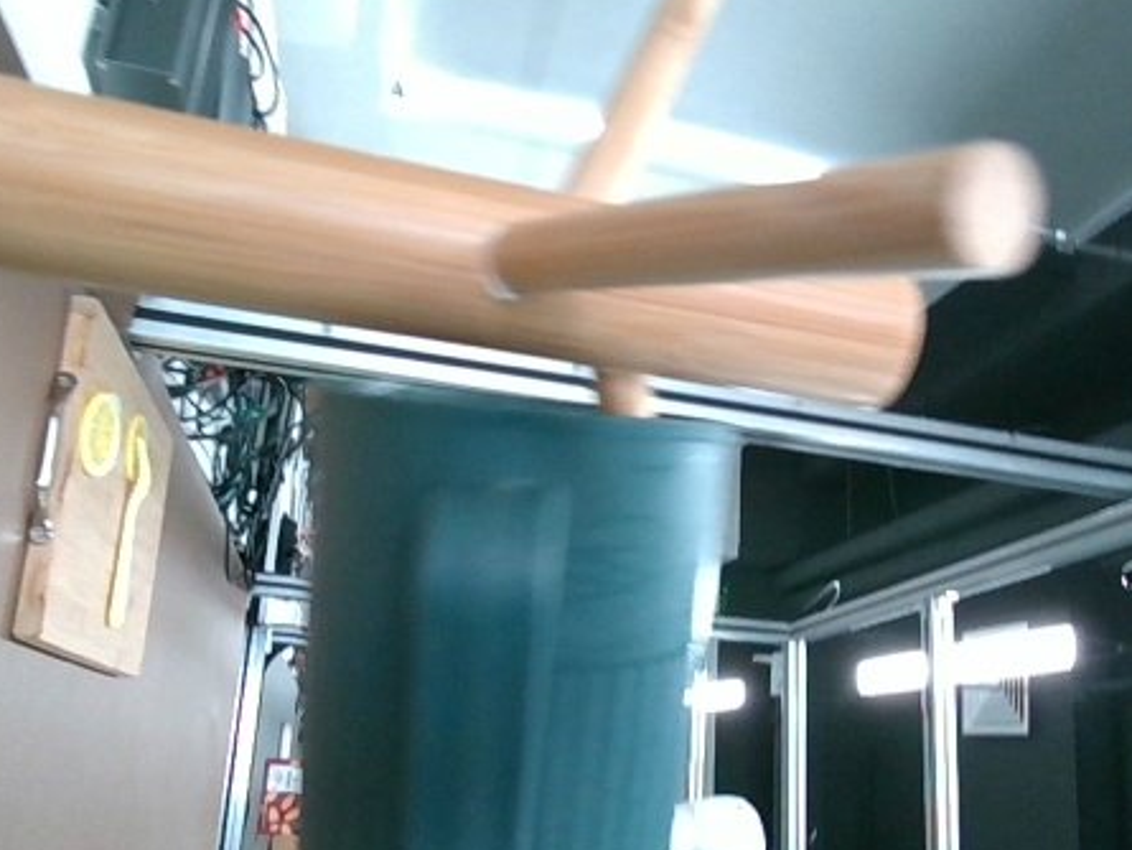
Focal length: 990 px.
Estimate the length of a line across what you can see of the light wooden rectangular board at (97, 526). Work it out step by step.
Real size ≈ 25.0 cm
Edges: (74, 661), (128, 355)
Size in pixels = √((128 − 74)² + (661 − 355)²) = 311 px
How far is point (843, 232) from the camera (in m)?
0.096
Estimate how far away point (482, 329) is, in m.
0.139
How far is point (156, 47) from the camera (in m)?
0.668
